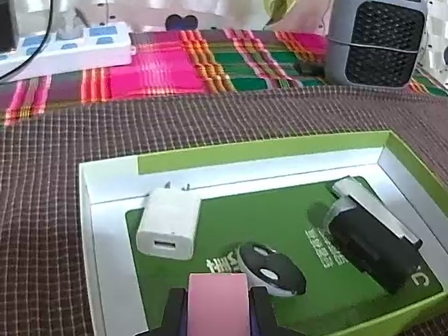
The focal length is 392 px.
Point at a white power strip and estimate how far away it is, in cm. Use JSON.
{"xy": [72, 54], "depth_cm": 39.1}
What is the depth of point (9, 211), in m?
0.24
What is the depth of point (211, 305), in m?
0.11
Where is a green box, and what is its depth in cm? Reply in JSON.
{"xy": [384, 324], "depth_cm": 17.3}
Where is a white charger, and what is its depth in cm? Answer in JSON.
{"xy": [169, 224], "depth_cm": 22.2}
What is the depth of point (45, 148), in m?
0.29
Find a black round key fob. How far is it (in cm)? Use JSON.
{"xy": [273, 269], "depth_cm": 20.2}
